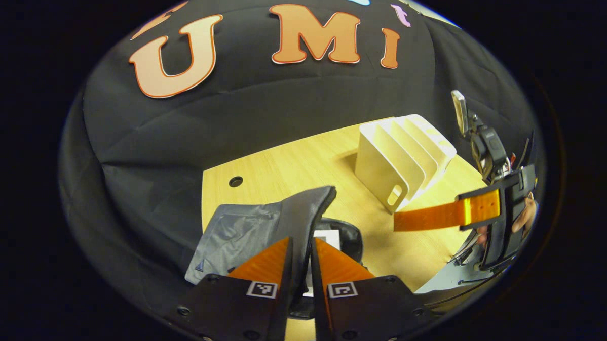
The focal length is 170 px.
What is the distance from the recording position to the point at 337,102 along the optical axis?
0.68m

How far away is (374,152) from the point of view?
0.43m

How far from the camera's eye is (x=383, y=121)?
0.49 meters

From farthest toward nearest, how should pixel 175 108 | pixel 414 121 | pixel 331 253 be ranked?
pixel 414 121
pixel 175 108
pixel 331 253

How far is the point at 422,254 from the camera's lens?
0.32 m

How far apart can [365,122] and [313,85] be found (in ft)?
1.49

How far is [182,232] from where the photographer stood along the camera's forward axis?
0.57 m

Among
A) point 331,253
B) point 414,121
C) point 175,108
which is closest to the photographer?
point 331,253

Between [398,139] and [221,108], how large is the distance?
2.116ft

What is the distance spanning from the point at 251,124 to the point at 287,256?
23.39 inches

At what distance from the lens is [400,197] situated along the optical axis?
1.264 feet

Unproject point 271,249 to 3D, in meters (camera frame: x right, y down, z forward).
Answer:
(-0.024, 0.069, 0.109)

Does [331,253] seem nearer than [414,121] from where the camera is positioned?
Yes

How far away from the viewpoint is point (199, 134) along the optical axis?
0.51 metres

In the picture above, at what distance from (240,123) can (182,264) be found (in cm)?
83.8

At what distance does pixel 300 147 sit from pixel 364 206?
0.40 meters

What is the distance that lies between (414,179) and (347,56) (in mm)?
582

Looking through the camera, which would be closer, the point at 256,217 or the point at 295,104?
the point at 256,217

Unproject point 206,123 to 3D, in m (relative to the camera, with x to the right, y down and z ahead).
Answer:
(-0.352, -0.197, 0.494)

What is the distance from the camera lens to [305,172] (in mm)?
600

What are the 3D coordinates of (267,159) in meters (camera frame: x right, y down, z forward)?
(-0.150, -0.052, 0.668)

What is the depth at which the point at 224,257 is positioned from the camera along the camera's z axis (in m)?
0.32

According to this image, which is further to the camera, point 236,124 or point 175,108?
point 236,124
